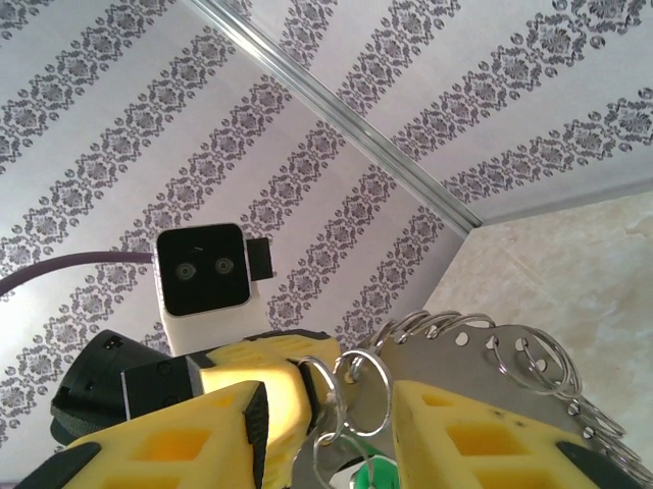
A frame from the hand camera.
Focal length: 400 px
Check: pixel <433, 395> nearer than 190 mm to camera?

yes

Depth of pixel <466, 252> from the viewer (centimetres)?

75.6

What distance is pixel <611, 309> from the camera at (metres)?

0.403

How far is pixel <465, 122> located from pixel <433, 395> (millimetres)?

614

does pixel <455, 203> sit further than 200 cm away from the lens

no

